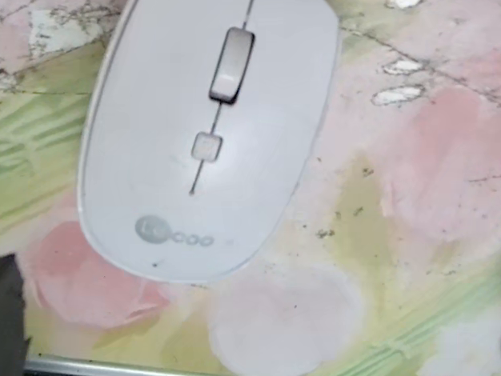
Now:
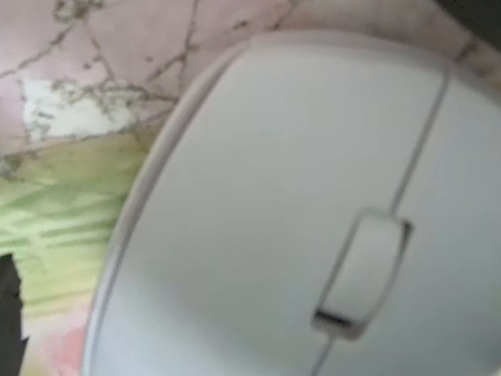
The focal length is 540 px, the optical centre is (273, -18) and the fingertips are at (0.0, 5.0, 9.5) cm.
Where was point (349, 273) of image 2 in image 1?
[225, 66]
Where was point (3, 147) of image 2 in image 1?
[13, 66]
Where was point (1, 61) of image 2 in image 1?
out of view
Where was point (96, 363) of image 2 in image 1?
[88, 165]
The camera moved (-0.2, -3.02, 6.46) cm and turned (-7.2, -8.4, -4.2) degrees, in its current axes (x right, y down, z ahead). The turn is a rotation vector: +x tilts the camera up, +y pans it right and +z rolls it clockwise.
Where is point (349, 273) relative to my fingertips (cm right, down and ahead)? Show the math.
In image 1: (225, 66)
Lens distortion: small
Without the rotation = (225, 66) rotated by (7.2, 8.4, 4.2) degrees = (301, -4)
Shift in y = -4 − 273 = -277 px
Pixels from centre = -4 − (-18) = 14 px
Depth = (focal length × move down − pixels from centre × move ahead) ÷ shift = (540 × (-3.02) − 14 × 6.46) ÷ (-277) = (-1630.8 − 90.44) ÷ (-277) = -1721.24 ÷ (-277) = 6.2 cm
Right of the camera ≈ 0.9 cm
Down from the camera ≈ 3.1 cm
Offset = (right, down, depth) − fingertips = (0.9, 3.1, 6.2) − (0.0, 5.0, 9.5) = (0.9, -1.9, -3.3) cm
Is that point where the fingertips would close? no
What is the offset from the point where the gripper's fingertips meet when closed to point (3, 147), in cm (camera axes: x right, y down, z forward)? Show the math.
In image 1: (13, 66)
Lens distortion: small
Without the rotation = (13, 66) rotated by (7.2, 8.4, 4.2) degrees = (104, -21)
Shift in y = -21 − 147 = -168 px
Pixels from centre = -21 − (-18) = -3 px
Depth = (focal length × move down − pixels from centre × move ahead) ÷ shift = (540 × (-3.02) − (-3) × 6.46) ÷ (-168) = (-1630.8 − (-19.38)) ÷ (-168) = -1611.42 ÷ (-168) = 9.6 cm
Right of the camera ≈ -4.8 cm
Down from the camera ≈ 2.7 cm
Offset = (right, down, depth) − fingertips = (-4.8, 2.7, 9.6) − (0.0, 5.0, 9.5) = (-4.8, -2.3, 0.1) cm
Is that point where the fingertips would close? no
